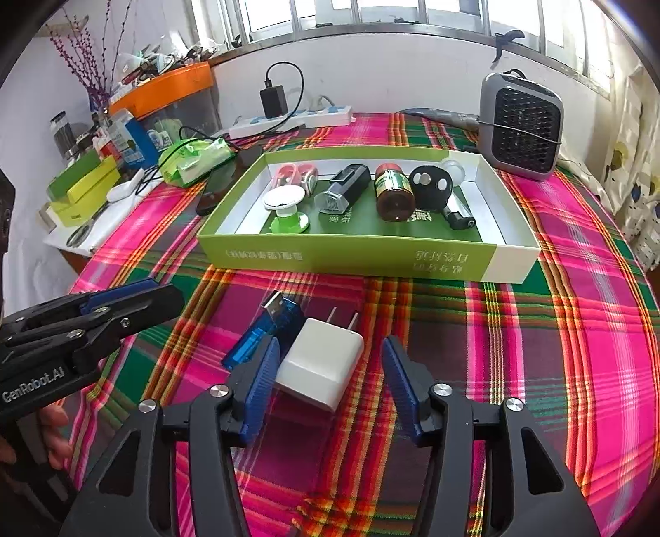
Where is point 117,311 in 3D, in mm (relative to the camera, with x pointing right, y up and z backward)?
(-98, -16, -87)

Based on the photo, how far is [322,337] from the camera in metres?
0.124

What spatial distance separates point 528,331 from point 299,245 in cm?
15.9

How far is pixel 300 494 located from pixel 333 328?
0.088 meters

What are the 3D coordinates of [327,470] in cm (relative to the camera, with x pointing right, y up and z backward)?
(0.0, -9.2, -9.6)

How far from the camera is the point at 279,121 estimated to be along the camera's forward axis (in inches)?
16.38

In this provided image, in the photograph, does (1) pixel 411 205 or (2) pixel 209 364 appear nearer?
(2) pixel 209 364

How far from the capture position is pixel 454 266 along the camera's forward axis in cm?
14.4

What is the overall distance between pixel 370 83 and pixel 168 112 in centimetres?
46.0

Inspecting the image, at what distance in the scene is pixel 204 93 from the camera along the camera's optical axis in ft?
1.517

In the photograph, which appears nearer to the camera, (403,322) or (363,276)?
(403,322)

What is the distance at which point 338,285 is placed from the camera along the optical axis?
16.8 centimetres

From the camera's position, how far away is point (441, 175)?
186 millimetres

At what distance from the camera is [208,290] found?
0.594 ft

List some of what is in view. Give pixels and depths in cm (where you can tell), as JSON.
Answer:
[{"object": "shallow green cardboard box", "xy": [363, 258], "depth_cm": 15.4}, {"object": "white cube-shaped wall charger", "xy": [320, 366], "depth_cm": 11.4}, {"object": "brown bottle", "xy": [394, 192], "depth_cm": 18.0}, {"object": "blue translucent USB stick", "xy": [264, 331]}]

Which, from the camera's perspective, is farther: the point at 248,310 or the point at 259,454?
the point at 248,310

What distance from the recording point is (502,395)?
10.4cm

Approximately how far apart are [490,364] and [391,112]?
21.29 inches
